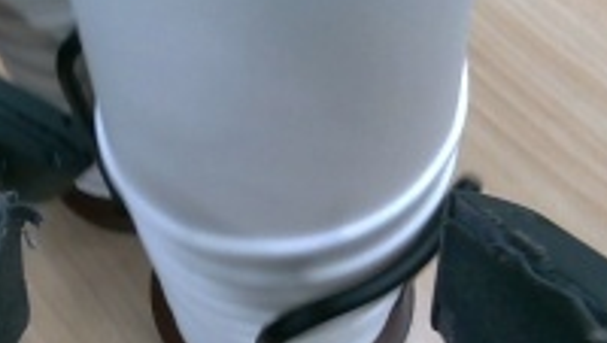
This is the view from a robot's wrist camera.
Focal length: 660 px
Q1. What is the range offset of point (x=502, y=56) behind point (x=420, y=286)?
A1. Roughly 0.061 m.

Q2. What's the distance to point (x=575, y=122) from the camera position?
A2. Approximately 0.329 m.

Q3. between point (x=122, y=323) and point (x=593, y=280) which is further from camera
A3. Point (x=122, y=323).

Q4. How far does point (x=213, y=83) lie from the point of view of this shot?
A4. 0.110 m, roughly.

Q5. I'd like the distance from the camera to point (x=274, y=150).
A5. About 0.123 m.

